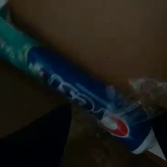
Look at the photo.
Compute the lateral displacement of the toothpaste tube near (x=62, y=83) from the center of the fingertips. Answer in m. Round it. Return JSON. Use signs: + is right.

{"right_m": -0.04}

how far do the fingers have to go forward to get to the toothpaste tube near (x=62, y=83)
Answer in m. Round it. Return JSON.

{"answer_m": 0.02}

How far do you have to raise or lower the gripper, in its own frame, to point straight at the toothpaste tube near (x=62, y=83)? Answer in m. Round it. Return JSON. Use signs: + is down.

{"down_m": -0.01}

